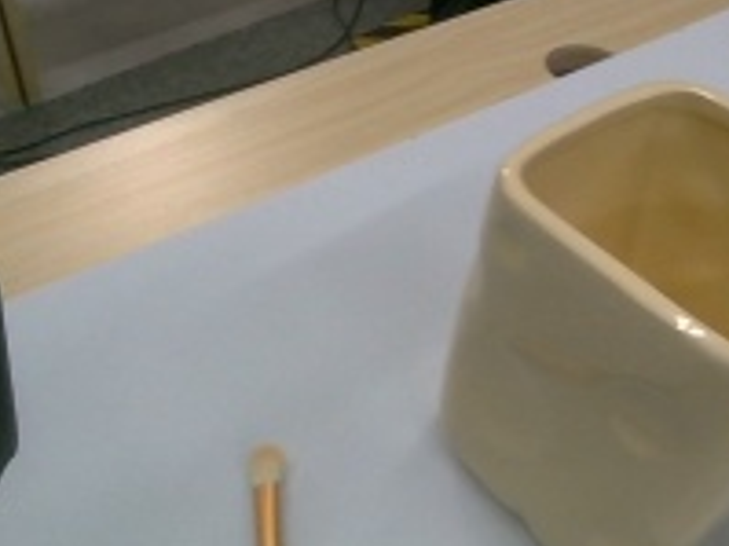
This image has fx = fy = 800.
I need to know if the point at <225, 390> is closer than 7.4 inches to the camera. Nope.
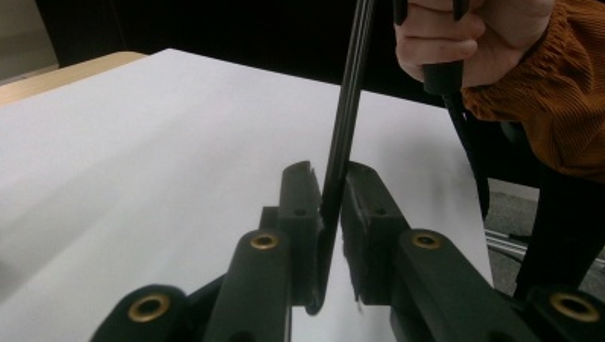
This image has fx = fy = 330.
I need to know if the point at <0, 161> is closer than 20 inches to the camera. Yep.
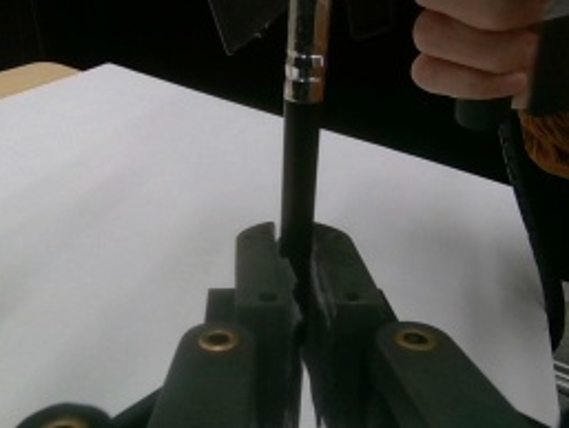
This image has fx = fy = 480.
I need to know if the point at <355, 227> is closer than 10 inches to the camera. Nope.
